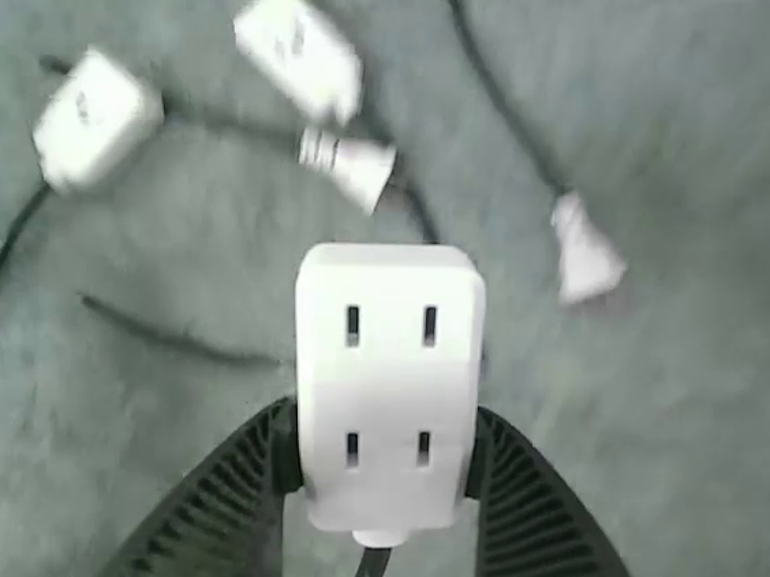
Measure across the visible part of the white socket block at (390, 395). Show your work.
Actual size ≈ 3.2 cm
Opposite edges: (298, 395), (477, 395)
Size in the image = 477 − 298 = 179 px
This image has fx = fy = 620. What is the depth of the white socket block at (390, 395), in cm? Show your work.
Distance from the camera = focal length × actual size / size in the image = 620 × 3.2 / 179 = 11.1 cm
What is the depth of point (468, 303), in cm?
10.5
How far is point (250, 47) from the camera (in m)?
0.251
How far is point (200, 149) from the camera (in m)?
0.269
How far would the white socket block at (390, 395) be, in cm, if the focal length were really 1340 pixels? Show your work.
Distance from the camera = focal length × actual size / size in the image = 1340 × 3.2 / 179 = 24.0 cm
